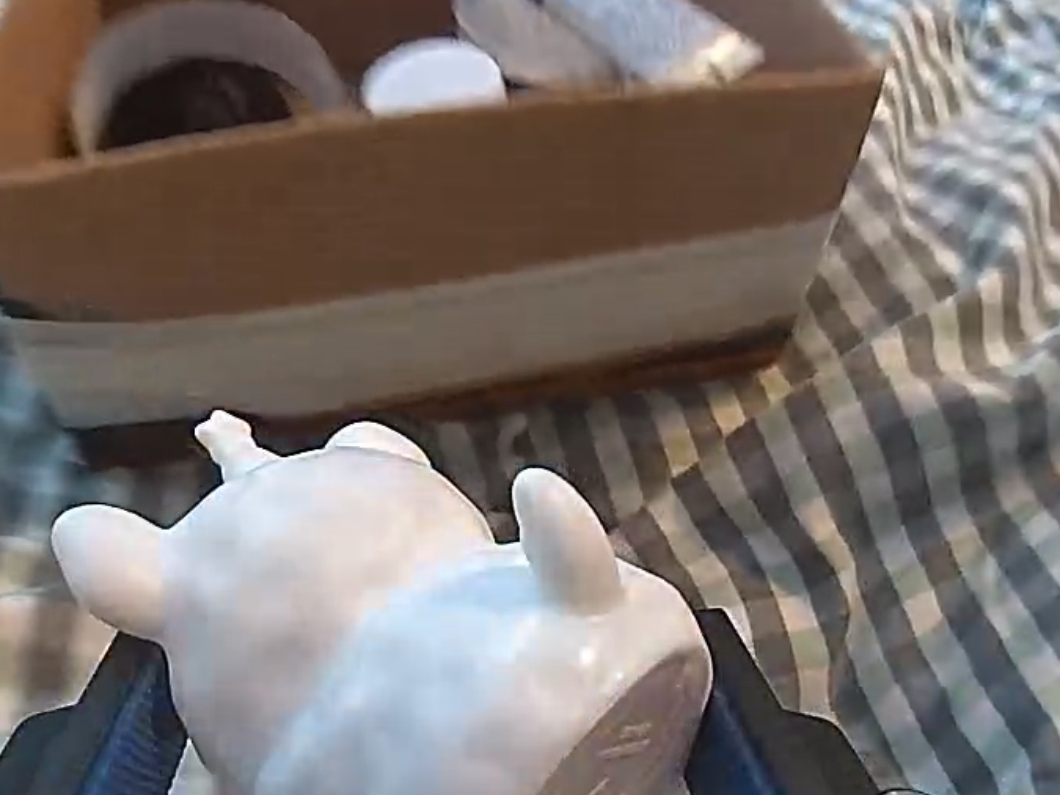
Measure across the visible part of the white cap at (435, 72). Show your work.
Physical size ≈ 3.2 cm
Opposite edges: (363, 81), (498, 66)
Size in pixels = √((498 − 363)² + (81 − 66)²) = 136 px
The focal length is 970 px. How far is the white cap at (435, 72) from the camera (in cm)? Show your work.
Depth = focal length × physical size ÷ size in pixels = 970 × 3.2 ÷ 136 = 22.8 cm
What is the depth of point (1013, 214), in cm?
26.5
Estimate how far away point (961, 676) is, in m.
0.196
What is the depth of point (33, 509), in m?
0.238
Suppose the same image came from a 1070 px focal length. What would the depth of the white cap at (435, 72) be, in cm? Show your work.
Depth = focal length × physical size ÷ size in pixels = 1070 × 3.2 ÷ 136 = 25.2 cm
